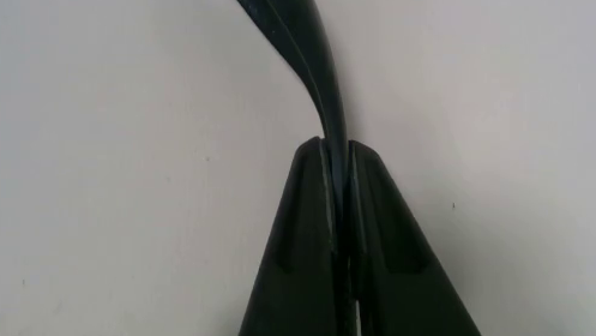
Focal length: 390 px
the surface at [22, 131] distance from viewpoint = 16.8cm
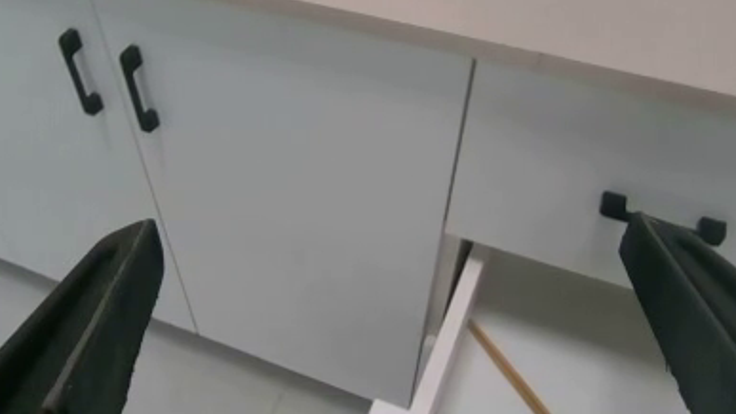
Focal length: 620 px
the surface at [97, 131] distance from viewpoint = 78.4cm
